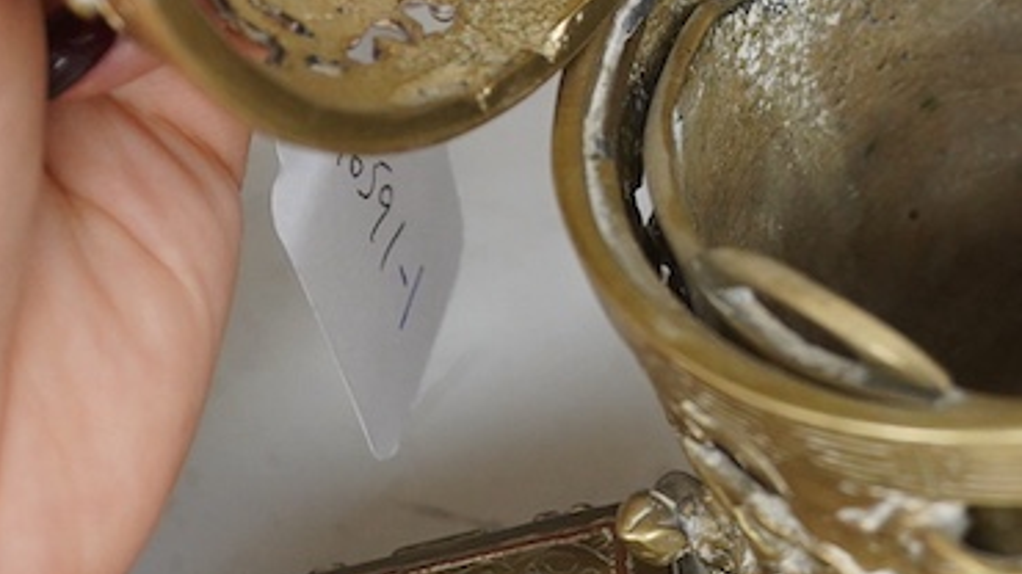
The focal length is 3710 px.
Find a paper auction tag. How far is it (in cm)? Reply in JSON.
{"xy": [374, 269], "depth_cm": 38.6}
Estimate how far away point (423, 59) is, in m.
0.32
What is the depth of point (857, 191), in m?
0.36
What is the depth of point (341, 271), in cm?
37.7
